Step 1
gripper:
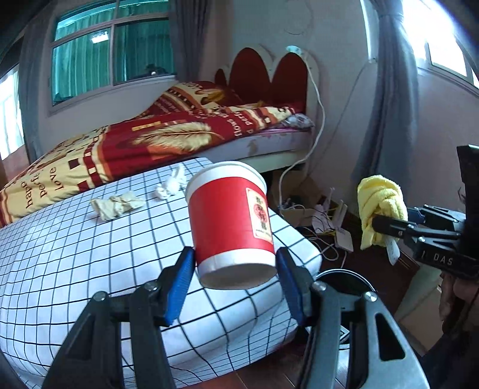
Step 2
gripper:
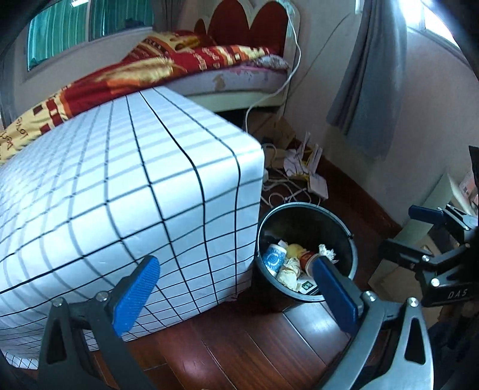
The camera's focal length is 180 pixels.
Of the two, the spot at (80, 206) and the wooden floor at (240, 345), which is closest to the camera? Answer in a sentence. Looking at the spot at (80, 206) and the wooden floor at (240, 345), the camera sits closer to the spot at (80, 206).
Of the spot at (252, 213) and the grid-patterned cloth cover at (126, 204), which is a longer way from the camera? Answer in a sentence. In terms of distance to the camera, between the spot at (252, 213) and the grid-patterned cloth cover at (126, 204) the larger belongs to the spot at (252, 213).
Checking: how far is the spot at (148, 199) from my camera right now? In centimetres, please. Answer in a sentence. From where the picture was taken, the spot at (148, 199) is about 15.3 cm away.
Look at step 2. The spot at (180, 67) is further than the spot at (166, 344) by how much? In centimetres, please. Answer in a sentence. The spot at (180, 67) is farther from the camera than the spot at (166, 344) by 13.8 cm.
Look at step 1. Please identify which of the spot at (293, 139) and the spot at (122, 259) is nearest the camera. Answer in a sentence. Of the spot at (122, 259) and the spot at (293, 139), the one nearer the lens is the spot at (122, 259).
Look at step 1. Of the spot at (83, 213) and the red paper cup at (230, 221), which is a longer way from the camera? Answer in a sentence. Measured from the camera, the farther of the spot at (83, 213) and the red paper cup at (230, 221) is the spot at (83, 213).
